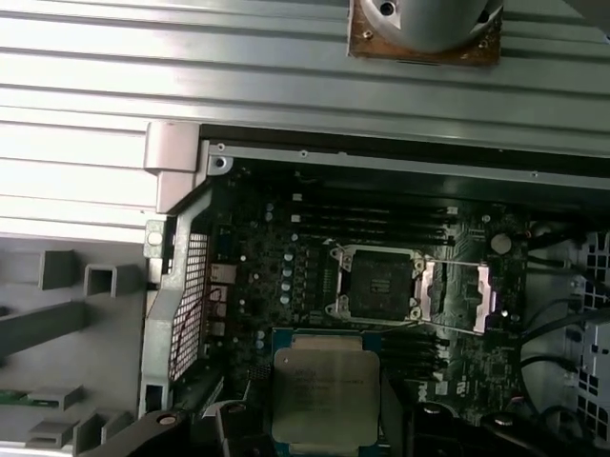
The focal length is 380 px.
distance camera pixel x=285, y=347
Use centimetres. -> 15.6
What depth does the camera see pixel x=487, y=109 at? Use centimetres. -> 39.9
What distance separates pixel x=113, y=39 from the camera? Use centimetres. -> 40.7
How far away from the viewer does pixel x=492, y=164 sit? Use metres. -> 0.223
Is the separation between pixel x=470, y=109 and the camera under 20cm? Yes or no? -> No
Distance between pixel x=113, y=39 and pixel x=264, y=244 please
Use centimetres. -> 28.0
